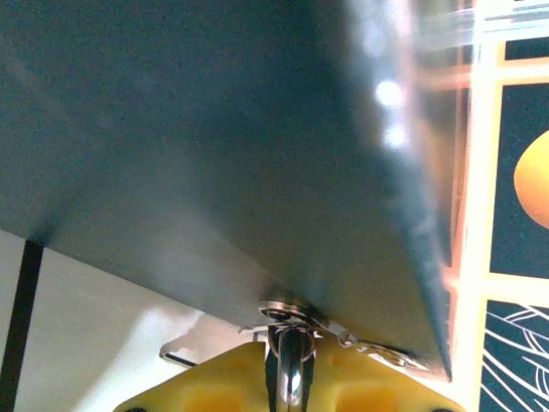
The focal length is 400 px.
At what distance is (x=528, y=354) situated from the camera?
22.38 inches

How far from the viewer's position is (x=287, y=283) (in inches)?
2.70

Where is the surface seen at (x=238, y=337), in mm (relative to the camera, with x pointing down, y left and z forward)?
(50, 14, 150)

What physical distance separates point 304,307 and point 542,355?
0.647m

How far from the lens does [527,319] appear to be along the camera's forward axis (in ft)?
1.892

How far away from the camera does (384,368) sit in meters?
0.076

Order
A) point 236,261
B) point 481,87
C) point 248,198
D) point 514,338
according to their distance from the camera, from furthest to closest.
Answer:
point 481,87 → point 514,338 → point 236,261 → point 248,198

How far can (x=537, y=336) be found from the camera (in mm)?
568

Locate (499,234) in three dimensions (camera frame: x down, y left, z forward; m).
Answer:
(0.044, -0.352, 0.612)

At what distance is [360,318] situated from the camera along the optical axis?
7.6 centimetres

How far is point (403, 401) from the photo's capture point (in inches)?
2.54

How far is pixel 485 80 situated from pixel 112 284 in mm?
723

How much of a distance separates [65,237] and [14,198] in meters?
0.016

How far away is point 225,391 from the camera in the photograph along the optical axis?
7.0 centimetres

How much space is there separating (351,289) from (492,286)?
2.100 feet

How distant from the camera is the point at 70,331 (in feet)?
0.283

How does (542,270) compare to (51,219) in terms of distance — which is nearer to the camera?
(51,219)

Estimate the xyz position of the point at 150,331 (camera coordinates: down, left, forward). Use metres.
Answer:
(0.035, 0.034, 0.109)

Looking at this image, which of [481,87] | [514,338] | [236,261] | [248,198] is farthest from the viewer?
[481,87]

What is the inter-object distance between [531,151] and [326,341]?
2.181ft

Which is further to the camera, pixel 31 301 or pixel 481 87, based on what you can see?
pixel 481 87

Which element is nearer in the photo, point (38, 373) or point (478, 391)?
point (38, 373)
